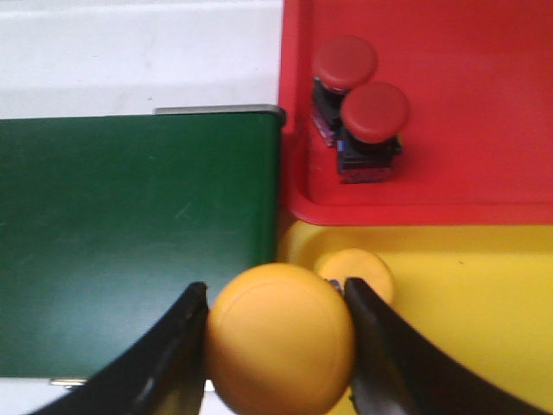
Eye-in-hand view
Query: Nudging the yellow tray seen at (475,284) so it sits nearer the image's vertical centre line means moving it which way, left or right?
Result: Left.
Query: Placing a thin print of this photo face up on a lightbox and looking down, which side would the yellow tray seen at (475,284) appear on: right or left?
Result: Right.
